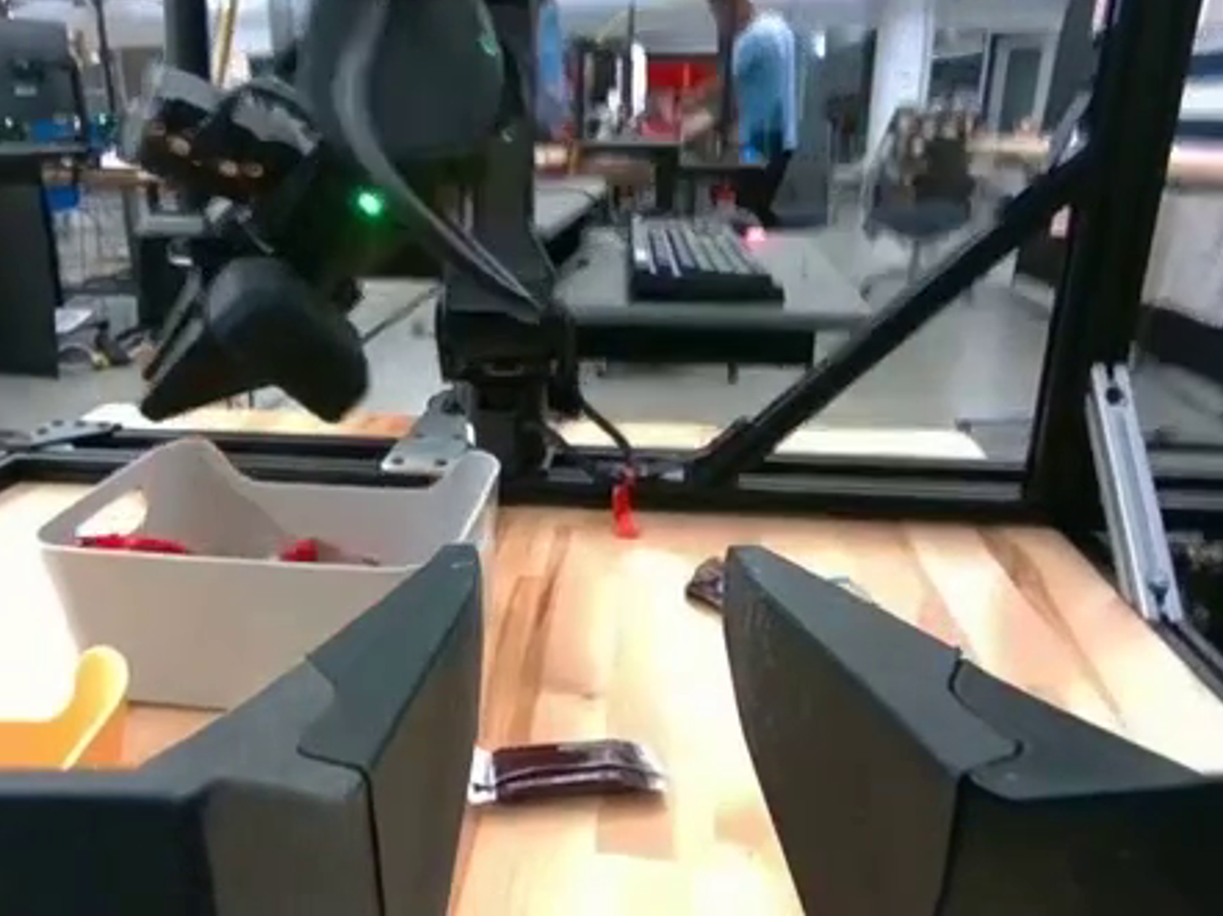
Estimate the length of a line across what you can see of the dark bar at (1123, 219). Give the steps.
Actual span ≈ 3.9 cm
Edge pixels: (1079, 212), (1152, 225)
Span in the image = √((1152 - 1079)² + (225 - 212)²) = 74 px
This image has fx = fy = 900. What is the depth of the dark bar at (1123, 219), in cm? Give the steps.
Depth = focal length · actual span / span in the image = 900 · 3.9 / 74 = 47.4 cm
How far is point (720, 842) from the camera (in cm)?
32.4
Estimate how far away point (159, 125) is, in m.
0.320
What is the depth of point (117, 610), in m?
0.385
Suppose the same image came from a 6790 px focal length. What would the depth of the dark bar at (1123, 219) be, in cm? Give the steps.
Depth = focal length · actual span / span in the image = 6790 · 3.9 / 74 = 357.9 cm
